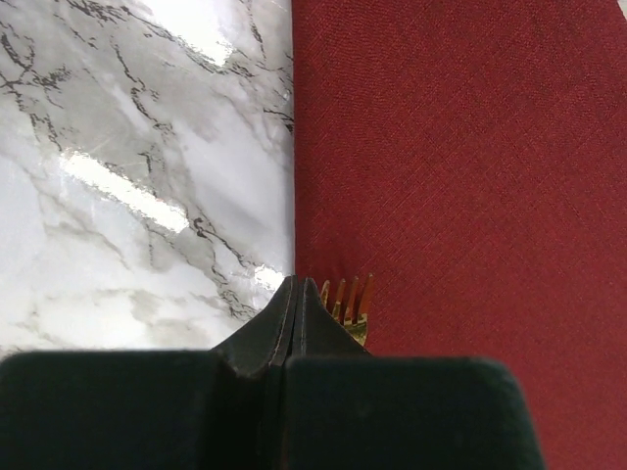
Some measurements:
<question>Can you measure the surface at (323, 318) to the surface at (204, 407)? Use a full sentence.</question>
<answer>Measured point to point, the surface at (323, 318) and the surface at (204, 407) are 6.6 centimeters apart.</answer>
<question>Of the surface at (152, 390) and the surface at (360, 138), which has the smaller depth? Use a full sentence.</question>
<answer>Checking the surface at (152, 390) against the surface at (360, 138), the one with less depth is the surface at (152, 390).</answer>
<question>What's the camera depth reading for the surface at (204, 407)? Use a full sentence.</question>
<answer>The surface at (204, 407) appears at a camera distance of 3.6 centimeters.</answer>
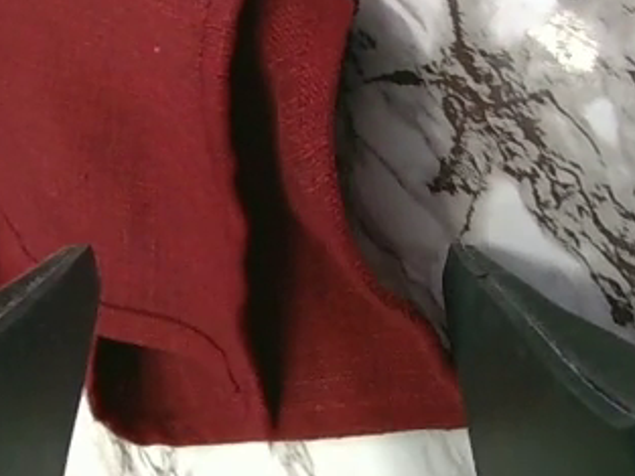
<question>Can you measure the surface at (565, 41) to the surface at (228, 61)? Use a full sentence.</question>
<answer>Measured point to point, the surface at (565, 41) and the surface at (228, 61) are 6.7 centimeters apart.</answer>
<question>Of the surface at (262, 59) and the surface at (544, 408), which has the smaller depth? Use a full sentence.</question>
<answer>Checking the surface at (262, 59) against the surface at (544, 408), the one with less depth is the surface at (544, 408).</answer>
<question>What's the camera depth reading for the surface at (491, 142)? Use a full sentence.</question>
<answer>The surface at (491, 142) appears at a camera distance of 14.4 centimeters.</answer>
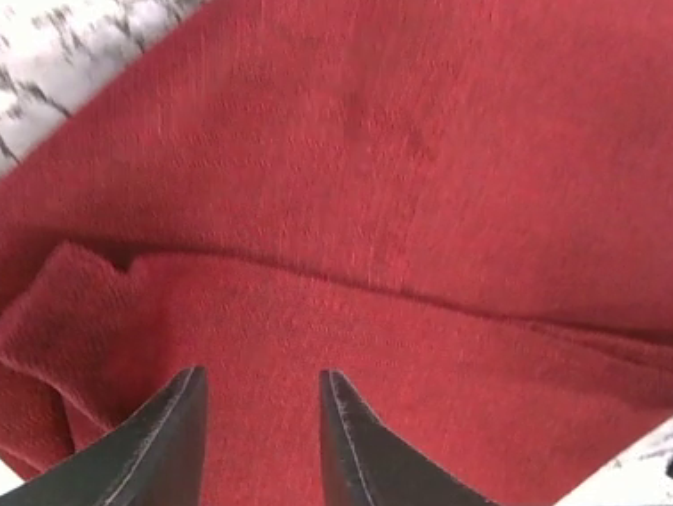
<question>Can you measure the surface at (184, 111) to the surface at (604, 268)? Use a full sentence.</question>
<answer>Measured point to point, the surface at (184, 111) and the surface at (604, 268) are 17.7 centimeters apart.</answer>
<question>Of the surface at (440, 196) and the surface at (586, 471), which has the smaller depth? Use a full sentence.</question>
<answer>Checking the surface at (440, 196) against the surface at (586, 471), the one with less depth is the surface at (440, 196).</answer>
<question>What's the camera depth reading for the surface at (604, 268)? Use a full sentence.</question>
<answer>The surface at (604, 268) appears at a camera distance of 27.5 centimeters.</answer>
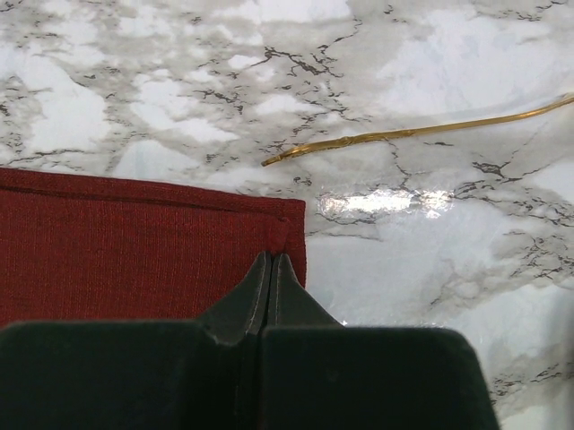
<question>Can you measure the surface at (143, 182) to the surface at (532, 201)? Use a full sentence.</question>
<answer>Measured point to point, the surface at (143, 182) and the surface at (532, 201) are 18.3 centimeters apart.</answer>
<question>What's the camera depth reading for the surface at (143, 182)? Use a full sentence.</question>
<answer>The surface at (143, 182) appears at a camera distance of 15.8 centimeters.</answer>
